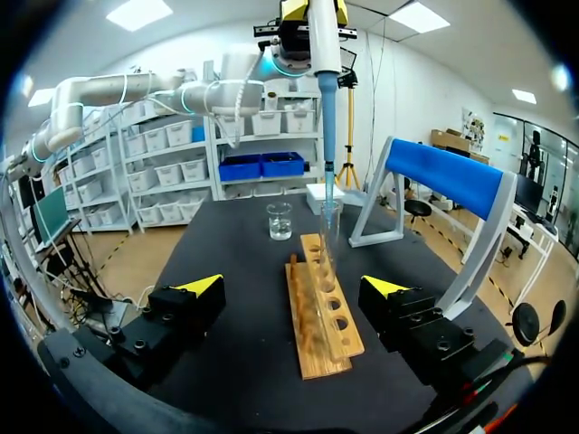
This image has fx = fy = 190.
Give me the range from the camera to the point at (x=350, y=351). 152 millimetres.
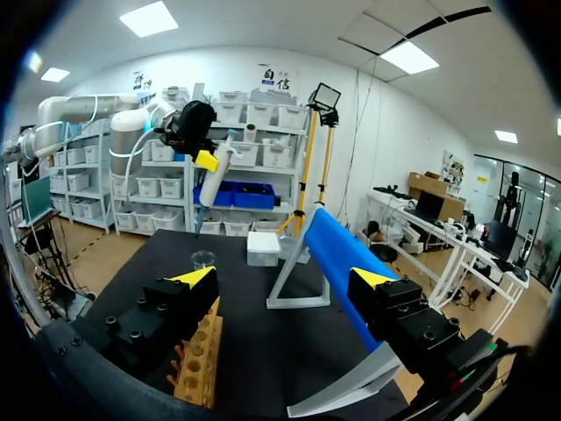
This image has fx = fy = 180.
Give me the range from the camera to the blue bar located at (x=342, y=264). 216 millimetres.
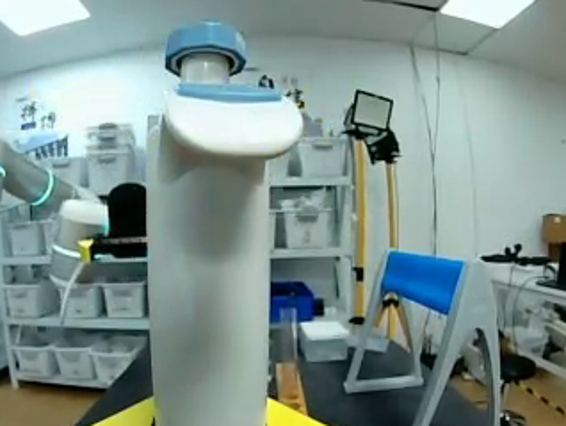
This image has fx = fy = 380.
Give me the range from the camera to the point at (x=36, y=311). 2018 millimetres.
